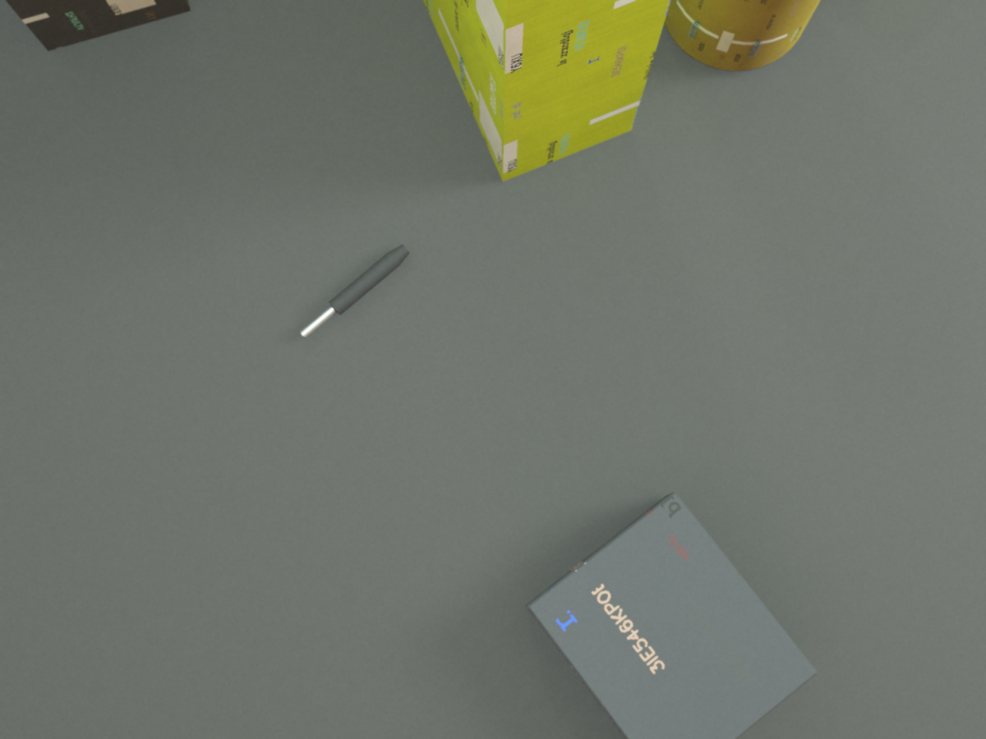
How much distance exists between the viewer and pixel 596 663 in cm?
45.4

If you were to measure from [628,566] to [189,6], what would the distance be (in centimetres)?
31.2

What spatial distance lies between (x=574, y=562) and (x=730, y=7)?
0.232m

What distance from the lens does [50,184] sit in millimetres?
518

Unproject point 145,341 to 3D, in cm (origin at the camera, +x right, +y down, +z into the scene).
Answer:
(-14.8, -1.2, 50.6)

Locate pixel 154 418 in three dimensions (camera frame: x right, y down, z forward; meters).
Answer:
(-0.143, 0.021, 0.500)

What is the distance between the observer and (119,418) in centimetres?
50.0

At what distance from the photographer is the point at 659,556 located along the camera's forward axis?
46.1cm

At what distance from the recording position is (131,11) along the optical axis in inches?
20.34

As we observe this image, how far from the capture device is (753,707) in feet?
1.479

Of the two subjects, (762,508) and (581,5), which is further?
(762,508)

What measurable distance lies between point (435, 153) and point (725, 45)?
0.432ft

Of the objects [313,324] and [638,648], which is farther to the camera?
[313,324]

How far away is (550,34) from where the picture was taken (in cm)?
39.1

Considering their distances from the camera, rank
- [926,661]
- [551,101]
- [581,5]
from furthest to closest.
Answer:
[926,661] > [551,101] > [581,5]

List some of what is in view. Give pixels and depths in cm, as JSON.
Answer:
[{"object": "plug", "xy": [359, 287], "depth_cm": 50.2}]

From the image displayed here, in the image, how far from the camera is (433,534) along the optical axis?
19.33 inches

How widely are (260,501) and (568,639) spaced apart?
5.51 inches
